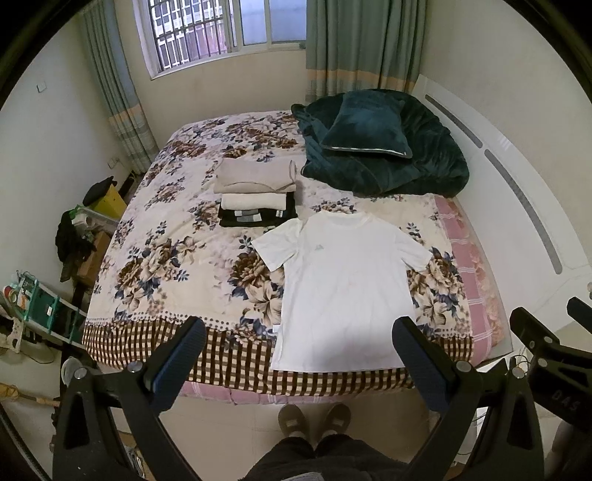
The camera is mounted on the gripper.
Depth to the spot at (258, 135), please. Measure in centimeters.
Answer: 107.4 centimeters
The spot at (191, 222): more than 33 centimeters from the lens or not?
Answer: yes
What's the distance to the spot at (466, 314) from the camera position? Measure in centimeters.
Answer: 56.1 centimeters
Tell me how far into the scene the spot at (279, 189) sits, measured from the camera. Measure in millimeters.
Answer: 675 millimeters
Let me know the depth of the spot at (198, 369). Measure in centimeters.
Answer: 49.6 centimeters
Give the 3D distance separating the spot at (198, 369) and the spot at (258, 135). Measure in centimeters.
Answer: 108.7 centimeters
